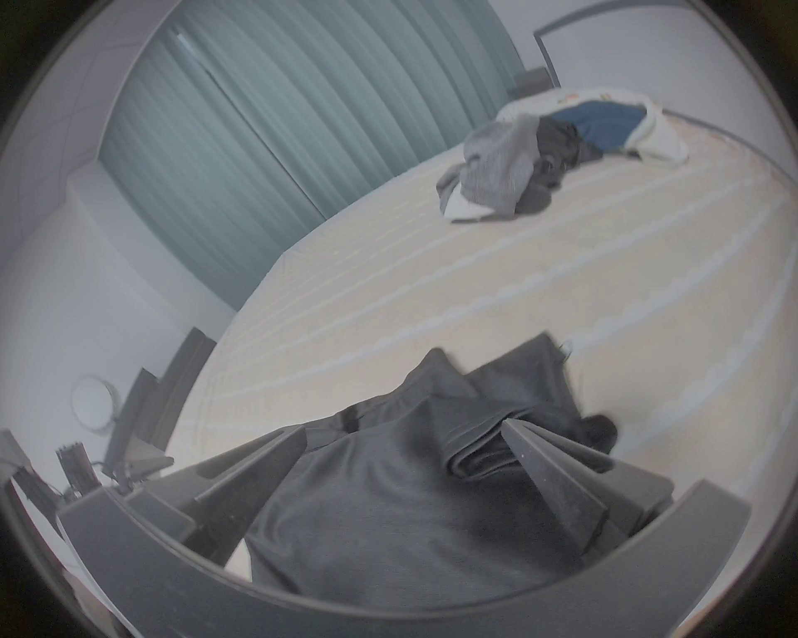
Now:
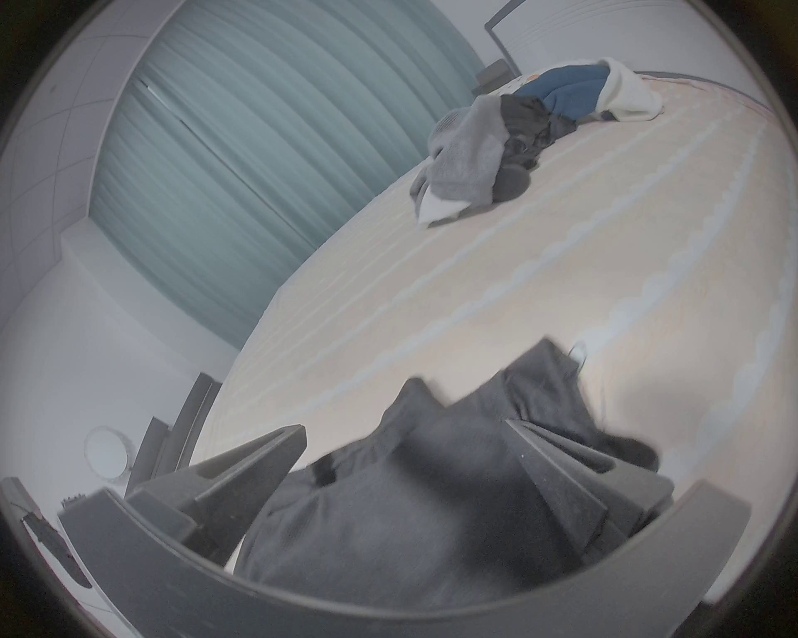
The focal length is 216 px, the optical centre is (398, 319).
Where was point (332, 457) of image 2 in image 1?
[356, 409]
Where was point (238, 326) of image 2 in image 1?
[235, 285]
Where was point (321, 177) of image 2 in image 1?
[341, 149]
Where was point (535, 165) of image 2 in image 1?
[557, 186]
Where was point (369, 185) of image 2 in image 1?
[388, 163]
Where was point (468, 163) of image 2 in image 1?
[501, 175]
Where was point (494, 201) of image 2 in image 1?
[515, 213]
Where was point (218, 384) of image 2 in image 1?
[211, 341]
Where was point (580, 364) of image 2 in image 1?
[566, 356]
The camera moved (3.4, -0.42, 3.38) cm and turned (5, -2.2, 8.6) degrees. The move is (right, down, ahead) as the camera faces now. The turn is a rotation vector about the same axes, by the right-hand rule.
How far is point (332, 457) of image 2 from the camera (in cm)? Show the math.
Match in image 1: (356, 409)
Lens distortion: too large to triangulate
Estimated depth ≈ 14.5 cm
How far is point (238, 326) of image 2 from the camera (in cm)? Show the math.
Match in image 1: (235, 285)
Lens distortion: too large to triangulate
Estimated depth ≈ 190.8 cm
